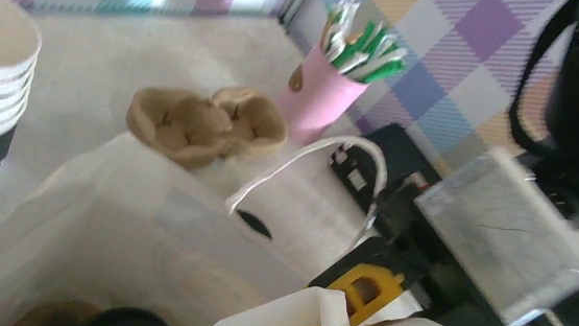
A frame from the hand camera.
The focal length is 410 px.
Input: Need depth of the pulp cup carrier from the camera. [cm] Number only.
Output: 53.5
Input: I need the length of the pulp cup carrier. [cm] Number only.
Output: 21.7
